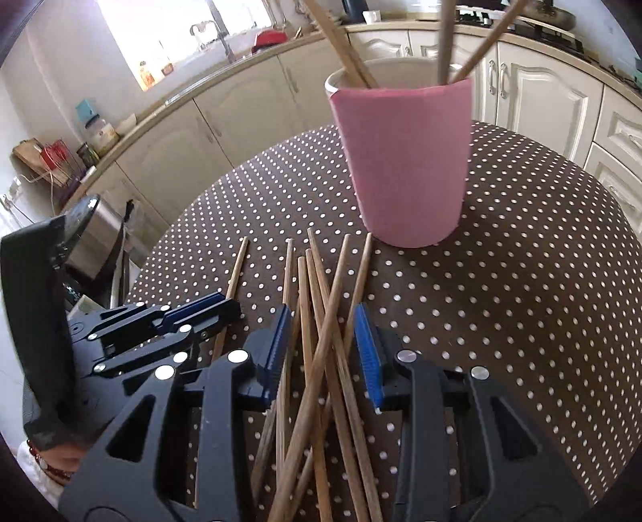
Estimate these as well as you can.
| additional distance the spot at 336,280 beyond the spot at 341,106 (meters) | 0.052 |
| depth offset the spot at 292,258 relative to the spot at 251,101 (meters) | -0.734 |
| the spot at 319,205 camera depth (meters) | 0.192 |
